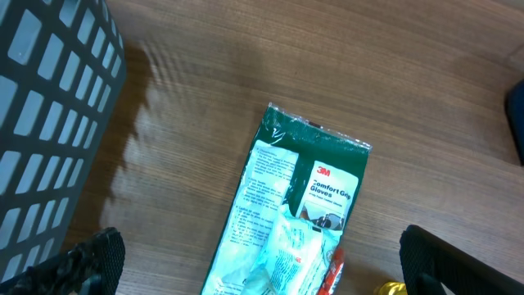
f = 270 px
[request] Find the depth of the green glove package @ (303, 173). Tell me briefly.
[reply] Approximately 0.300 m.
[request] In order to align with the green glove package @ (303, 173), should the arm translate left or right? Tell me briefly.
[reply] From what I can see, right.
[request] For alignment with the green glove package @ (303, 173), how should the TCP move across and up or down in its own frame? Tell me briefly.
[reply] You'd move 0.046 m right and 0.086 m down.
